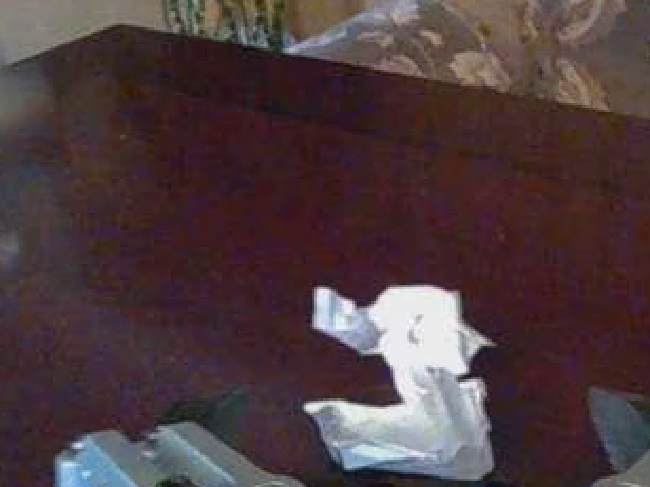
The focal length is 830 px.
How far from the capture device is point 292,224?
1.128 ft

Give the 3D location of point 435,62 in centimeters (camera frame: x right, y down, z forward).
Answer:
(16.2, -26.5, 118.7)

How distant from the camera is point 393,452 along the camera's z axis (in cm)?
21.7

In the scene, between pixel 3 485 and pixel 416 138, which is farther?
pixel 416 138

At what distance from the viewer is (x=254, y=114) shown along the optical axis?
445 mm

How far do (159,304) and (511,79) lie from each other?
107.2 cm

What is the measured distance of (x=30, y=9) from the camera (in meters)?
2.450

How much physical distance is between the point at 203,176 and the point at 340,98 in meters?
0.100

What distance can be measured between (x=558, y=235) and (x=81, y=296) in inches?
7.19

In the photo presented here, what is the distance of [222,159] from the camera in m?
0.406

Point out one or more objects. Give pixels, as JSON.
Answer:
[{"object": "scrap", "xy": [402, 386]}]

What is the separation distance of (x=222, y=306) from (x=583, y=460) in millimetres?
136

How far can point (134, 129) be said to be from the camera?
17.64 inches

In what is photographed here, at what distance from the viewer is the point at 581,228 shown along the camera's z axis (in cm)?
31.4

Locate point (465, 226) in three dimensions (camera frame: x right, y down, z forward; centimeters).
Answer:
(5.6, -0.7, 32.4)

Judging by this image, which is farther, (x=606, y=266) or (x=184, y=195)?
(x=184, y=195)

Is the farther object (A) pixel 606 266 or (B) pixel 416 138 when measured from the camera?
(B) pixel 416 138

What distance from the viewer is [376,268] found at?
303 mm
